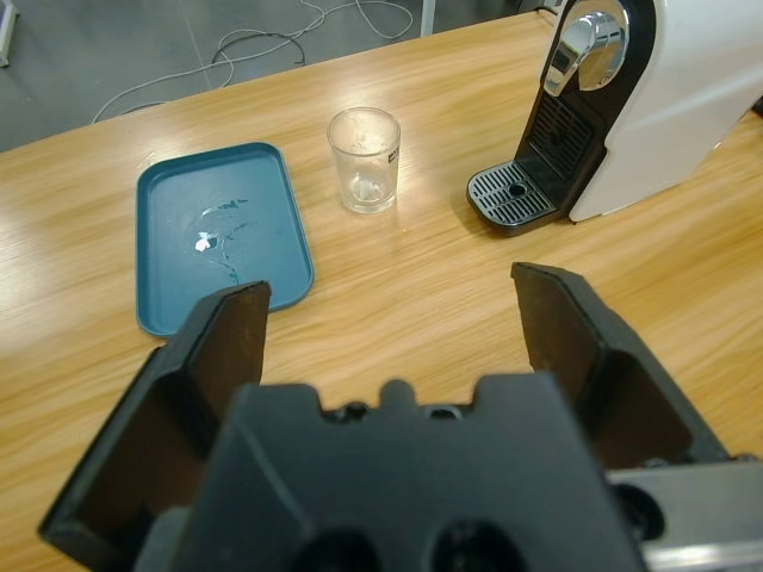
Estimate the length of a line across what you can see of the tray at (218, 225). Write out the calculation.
Real span ≈ 17.3 cm
Edges: (137, 255), (299, 216)
Span in pixels = √((299 - 137)² + (255 - 216)²) = 167 px
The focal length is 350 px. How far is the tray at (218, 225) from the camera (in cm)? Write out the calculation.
Depth = focal length × real span / span in pixels = 350 × 17.3 / 167 = 36.3 cm
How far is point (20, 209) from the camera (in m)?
0.41
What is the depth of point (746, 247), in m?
0.39
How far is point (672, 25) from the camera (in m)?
0.22
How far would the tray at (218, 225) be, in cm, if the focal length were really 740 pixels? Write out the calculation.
Depth = focal length × real span / span in pixels = 740 × 17.3 / 167 = 76.7 cm
